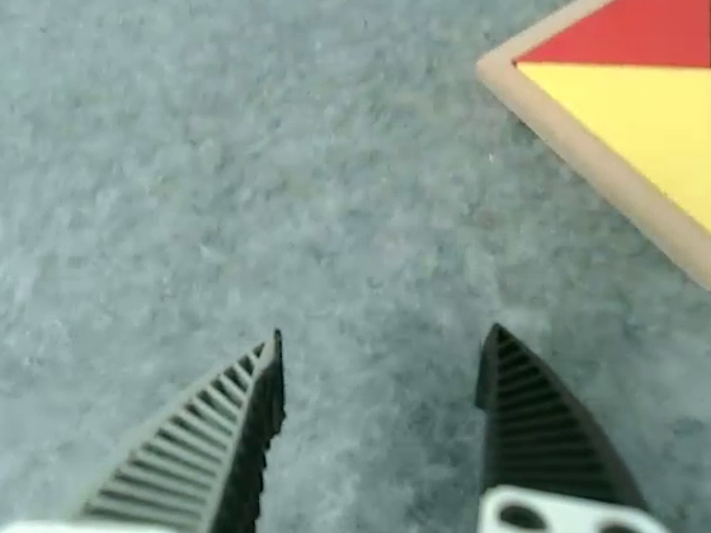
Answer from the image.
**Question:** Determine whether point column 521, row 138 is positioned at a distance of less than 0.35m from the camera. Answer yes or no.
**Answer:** Yes.

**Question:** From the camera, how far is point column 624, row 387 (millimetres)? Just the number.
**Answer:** 181

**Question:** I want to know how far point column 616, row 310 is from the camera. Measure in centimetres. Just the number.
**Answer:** 19.2

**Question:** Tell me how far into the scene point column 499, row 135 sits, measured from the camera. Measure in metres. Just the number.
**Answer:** 0.231

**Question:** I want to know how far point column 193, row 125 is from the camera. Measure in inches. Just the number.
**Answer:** 10.3

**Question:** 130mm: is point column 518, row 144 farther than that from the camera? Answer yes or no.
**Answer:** Yes.

